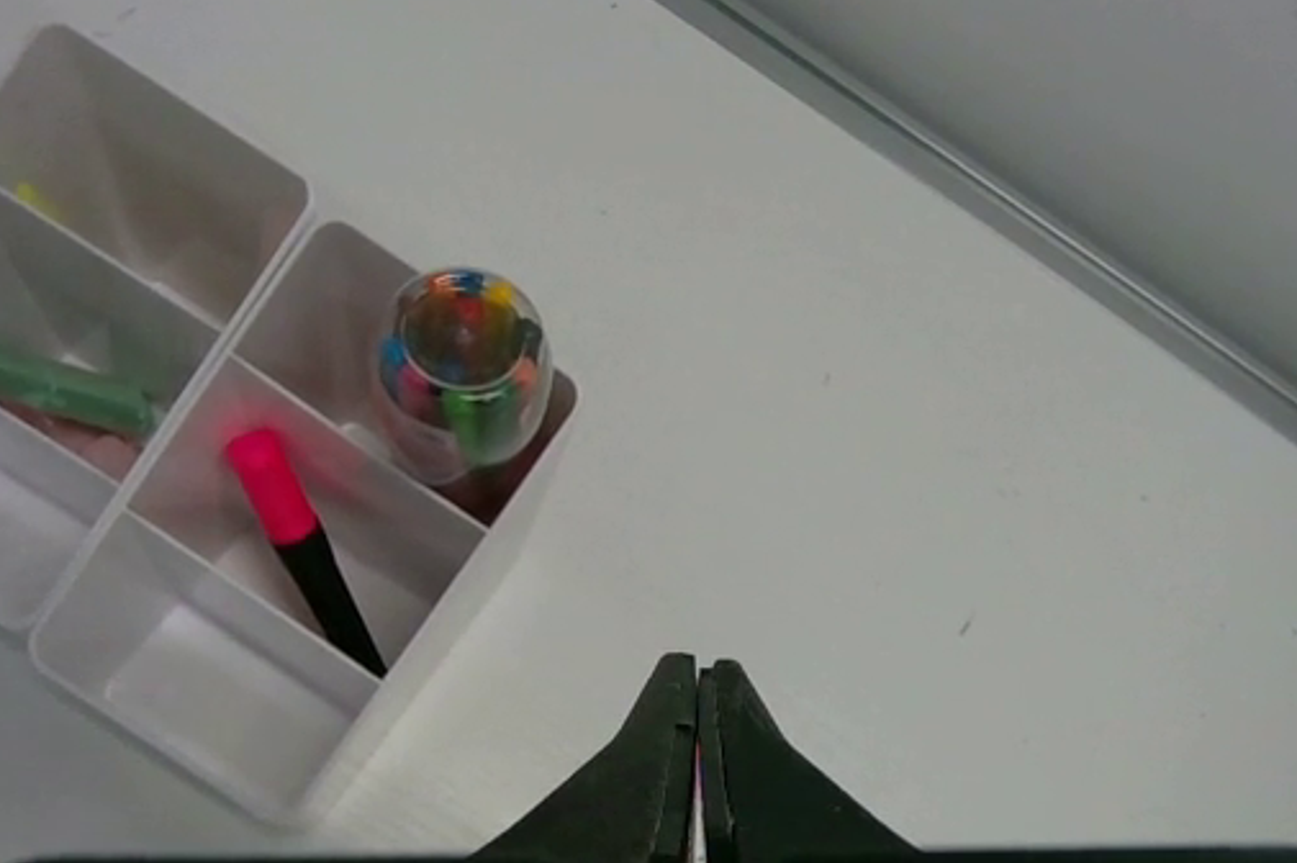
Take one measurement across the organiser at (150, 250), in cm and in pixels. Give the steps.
Actual span ~ 15.3 cm
Edge pixels: (29, 648), (328, 221)
Apparent span = sqrt((328 - 29)**2 + (648 - 221)**2) = 521 px
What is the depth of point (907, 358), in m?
0.510
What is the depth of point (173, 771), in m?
0.355
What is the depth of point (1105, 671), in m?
0.479
